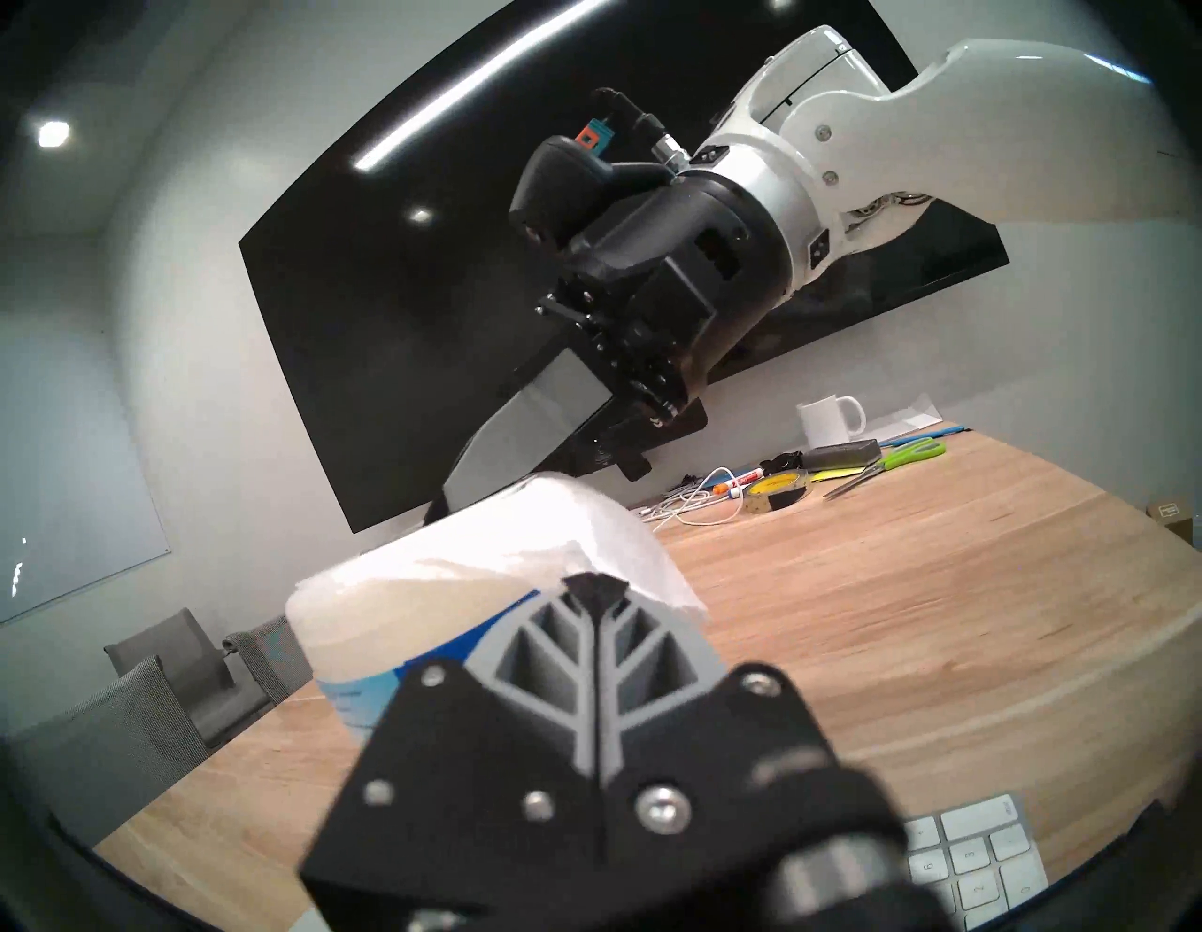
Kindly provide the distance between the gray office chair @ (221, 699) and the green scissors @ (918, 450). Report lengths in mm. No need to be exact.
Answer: 2626 millimetres
